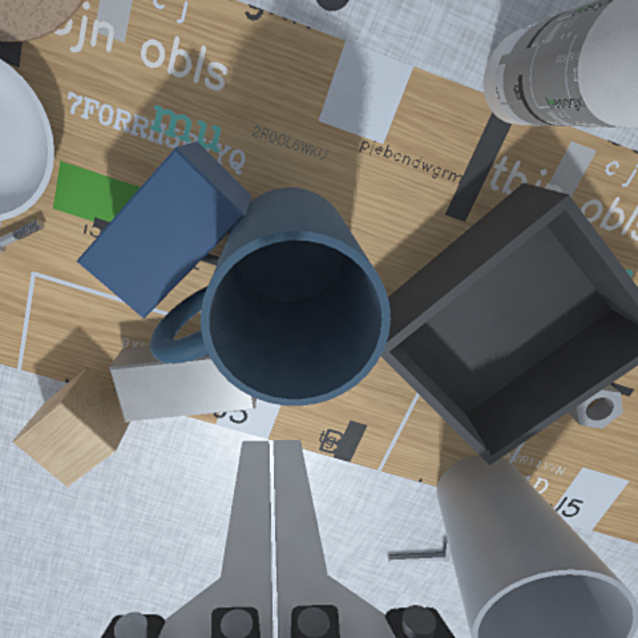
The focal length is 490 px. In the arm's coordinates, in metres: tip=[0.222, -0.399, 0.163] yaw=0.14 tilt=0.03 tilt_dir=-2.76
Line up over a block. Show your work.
Block: at (166, 227)
Going straight down, the gripper lands at: (275, 269)
Offset right in the picture ≈ -0.046 m
Offset up in the picture ≈ 0.036 m
Picture right, in the arm's axes = (cos(yaw), sin(yaw)) = (cos(0.14), sin(0.14)) = (0.990, 0.140)
Picture up, in the arm's axes = (-sin(yaw), cos(yaw)) = (-0.140, 0.990)
Move = offset right * picture right + offset up * picture up = -0.046 * (0.990, 0.140) + 0.036 * (-0.140, 0.990) = (-0.051, 0.029) m
Goal = tip + move = (0.222, -0.399) + (-0.051, 0.029) = (0.171, -0.370) m
Distance to move = sqrt((-0.051)^2 + 0.029^2) = 0.059 m
Lined up before moving (within 0.02 m)? 0.059 >= 0.02, so no
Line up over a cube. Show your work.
Cube: at (75, 428)
Going straight down, the gripper lands at: (275, 269)
Offset right in the picture ≈ -0.113 m
Offset up in the picture ≈ -0.079 m
Picture right, in the arm's axes = (cos(yaw), sin(yaw)) = (cos(0.14), sin(0.14)) = (0.990, 0.140)
Picture up, in the arm's axes = (-sin(yaw), cos(yaw)) = (-0.140, 0.990)
Move = offset right * picture right + offset up * picture up = -0.113 * (0.990, 0.140) + (-0.079) * (-0.140, 0.990) = (-0.101, -0.094) m
Goal = tip + move = (0.222, -0.399) + (-0.101, -0.094) = (0.121, -0.493) m
Distance to move = sqrt((-0.101)^2 + (-0.094)^2) = 0.138 m
Lined up before moving (within 0.02 m)? 0.138 >= 0.02, so no
